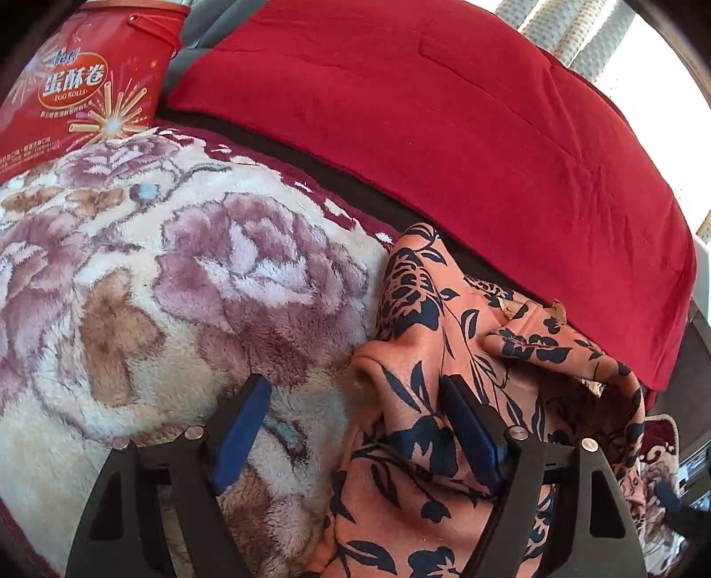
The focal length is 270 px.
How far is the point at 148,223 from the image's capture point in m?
0.116

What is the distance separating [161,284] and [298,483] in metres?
0.107

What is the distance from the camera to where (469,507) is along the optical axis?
8.5 centimetres

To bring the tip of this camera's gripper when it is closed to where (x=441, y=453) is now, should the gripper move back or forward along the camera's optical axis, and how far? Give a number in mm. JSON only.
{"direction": "back", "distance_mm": 41}

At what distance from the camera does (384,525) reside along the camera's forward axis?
85 mm

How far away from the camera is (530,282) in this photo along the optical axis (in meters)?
0.303

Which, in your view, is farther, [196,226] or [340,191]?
[340,191]

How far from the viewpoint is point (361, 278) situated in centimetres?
18.8

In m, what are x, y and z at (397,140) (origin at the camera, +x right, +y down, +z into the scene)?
(0.052, -0.194, 0.278)

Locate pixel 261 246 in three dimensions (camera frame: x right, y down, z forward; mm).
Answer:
(-55, -34, 152)

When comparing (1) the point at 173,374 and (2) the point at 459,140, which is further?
(2) the point at 459,140

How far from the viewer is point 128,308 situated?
87mm

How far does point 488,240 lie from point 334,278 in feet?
0.744

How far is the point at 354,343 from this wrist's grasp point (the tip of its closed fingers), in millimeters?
27

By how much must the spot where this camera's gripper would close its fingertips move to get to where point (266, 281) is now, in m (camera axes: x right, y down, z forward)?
(-0.048, -0.048, 0.013)

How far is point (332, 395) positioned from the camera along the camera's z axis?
0.128 meters

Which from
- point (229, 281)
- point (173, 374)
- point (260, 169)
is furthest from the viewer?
point (260, 169)

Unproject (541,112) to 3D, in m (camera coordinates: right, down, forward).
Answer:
(0.279, -0.286, 0.254)

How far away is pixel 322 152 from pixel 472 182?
18.4 cm

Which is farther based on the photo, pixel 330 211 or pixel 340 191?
pixel 340 191

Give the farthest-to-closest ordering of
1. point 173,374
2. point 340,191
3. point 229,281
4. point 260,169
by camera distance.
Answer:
point 340,191
point 260,169
point 229,281
point 173,374

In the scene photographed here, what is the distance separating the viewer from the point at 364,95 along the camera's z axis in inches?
10.40

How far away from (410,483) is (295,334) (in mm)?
91

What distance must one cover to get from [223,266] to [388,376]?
99mm

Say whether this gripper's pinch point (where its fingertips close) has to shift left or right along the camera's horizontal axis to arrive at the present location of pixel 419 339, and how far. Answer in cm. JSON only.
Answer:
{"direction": "right", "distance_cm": 2.7}

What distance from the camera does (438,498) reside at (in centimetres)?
9.1

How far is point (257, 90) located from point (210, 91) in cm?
8.0
